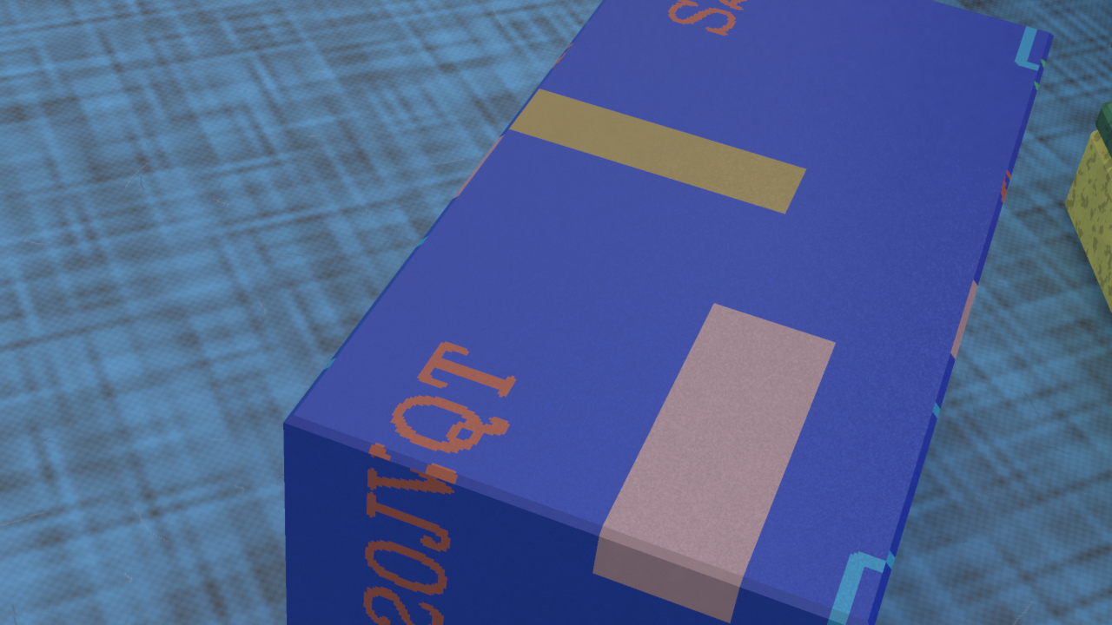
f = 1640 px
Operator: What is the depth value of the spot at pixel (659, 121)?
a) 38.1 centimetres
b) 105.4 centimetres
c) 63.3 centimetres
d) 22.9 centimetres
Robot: d
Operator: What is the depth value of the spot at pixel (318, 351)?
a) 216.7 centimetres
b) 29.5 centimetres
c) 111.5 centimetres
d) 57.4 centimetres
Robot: b
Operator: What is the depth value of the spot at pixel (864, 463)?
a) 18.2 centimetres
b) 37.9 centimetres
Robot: a
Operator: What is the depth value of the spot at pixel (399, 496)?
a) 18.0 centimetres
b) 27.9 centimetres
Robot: a
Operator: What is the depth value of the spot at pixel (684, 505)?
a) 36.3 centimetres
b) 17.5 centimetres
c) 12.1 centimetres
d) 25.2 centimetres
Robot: b
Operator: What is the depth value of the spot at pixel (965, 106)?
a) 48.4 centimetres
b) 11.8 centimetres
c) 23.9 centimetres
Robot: c
